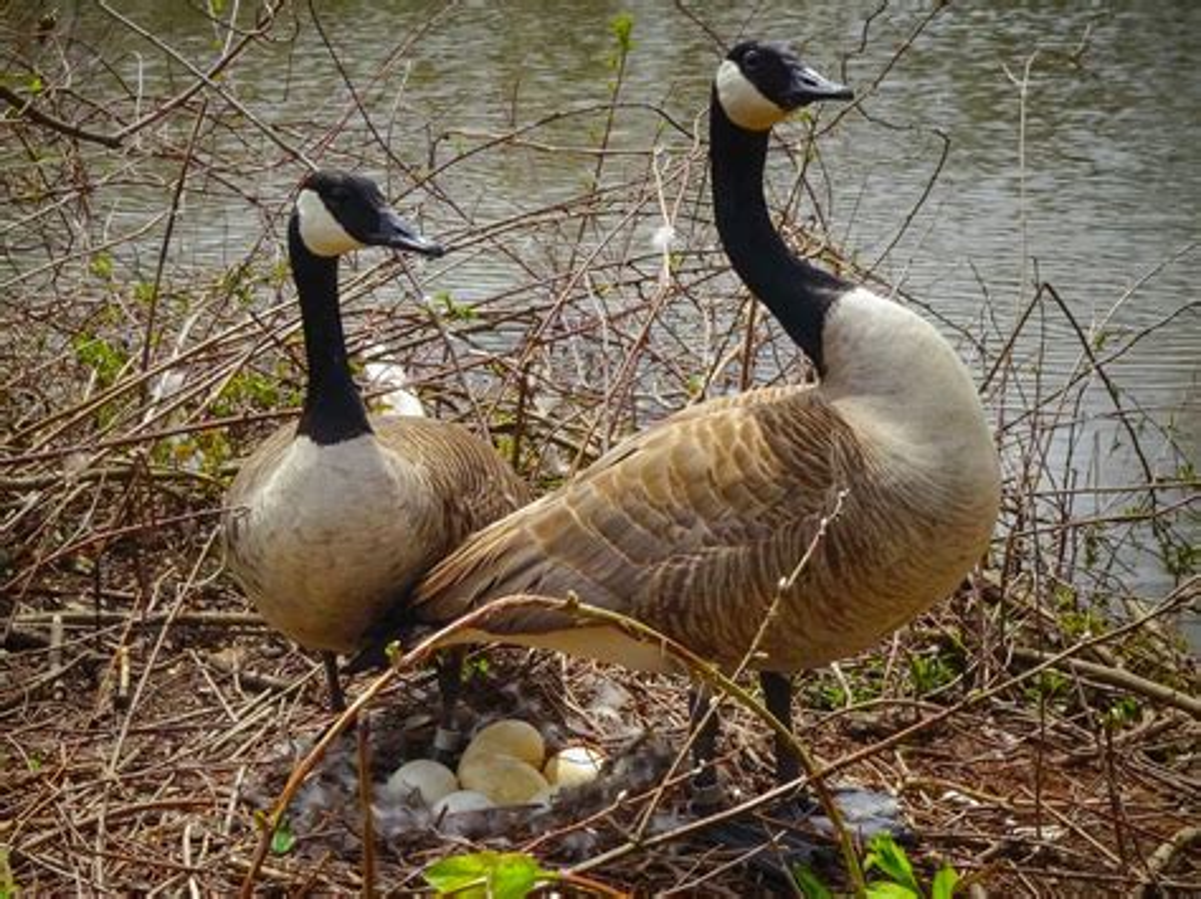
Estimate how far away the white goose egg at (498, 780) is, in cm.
401.2
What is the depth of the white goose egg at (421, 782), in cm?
399.6
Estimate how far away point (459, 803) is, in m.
3.877
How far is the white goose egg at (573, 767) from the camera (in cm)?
416.8
